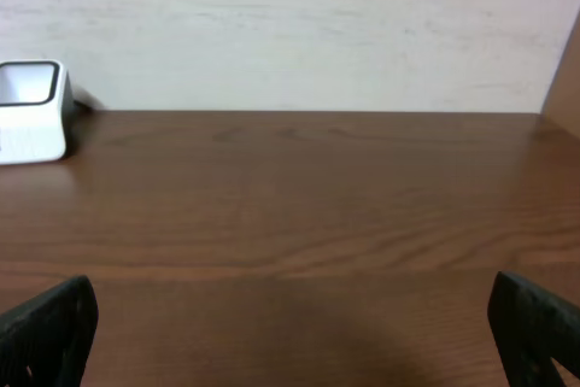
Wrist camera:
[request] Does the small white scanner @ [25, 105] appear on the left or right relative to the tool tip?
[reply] left
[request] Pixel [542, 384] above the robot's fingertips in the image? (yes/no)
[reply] no
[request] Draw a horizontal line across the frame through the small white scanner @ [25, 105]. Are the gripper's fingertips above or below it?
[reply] below
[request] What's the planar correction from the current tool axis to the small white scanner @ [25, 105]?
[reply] left by 28.7 cm and down by 4.3 cm
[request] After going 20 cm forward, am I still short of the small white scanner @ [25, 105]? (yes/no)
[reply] yes
